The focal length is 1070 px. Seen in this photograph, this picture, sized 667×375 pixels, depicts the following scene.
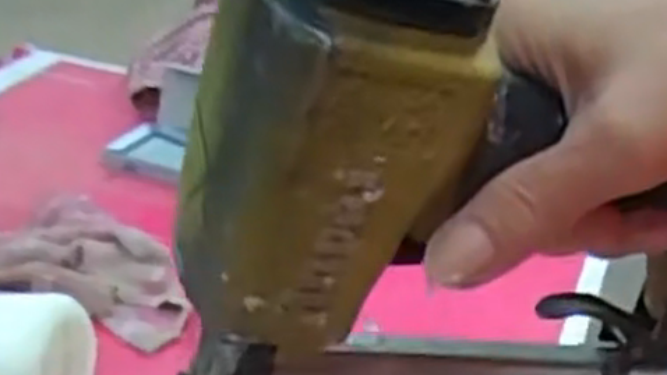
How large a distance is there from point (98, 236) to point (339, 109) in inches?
17.64

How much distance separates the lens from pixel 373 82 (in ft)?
0.774

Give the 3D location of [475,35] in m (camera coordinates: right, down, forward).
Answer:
(0.033, -0.035, 0.245)

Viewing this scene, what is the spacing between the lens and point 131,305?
633 millimetres

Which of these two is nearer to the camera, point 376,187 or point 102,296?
point 376,187

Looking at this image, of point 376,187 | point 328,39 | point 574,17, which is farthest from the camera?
point 574,17

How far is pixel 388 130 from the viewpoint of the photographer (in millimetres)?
245

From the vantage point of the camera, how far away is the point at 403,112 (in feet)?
0.801

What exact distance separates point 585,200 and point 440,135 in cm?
4.6

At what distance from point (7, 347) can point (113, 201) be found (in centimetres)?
25.9

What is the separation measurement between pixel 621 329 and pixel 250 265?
0.511 ft

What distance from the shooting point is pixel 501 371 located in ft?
1.115

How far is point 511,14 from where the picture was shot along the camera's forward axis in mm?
282

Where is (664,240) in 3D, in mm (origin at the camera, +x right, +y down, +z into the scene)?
(96, 15, 302)

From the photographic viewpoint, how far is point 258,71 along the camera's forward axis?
0.785 ft

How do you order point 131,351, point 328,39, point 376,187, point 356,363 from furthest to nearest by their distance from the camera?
point 131,351 > point 356,363 > point 376,187 > point 328,39

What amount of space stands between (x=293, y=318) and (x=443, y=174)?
0.169 ft

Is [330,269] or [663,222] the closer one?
[330,269]

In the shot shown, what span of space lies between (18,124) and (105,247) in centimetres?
22.5

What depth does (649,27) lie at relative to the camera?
0.905ft

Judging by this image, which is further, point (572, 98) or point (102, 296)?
point (102, 296)

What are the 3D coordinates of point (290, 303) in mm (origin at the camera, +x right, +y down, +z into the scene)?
(-10, 28, 264)

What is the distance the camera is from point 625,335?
14.00 inches
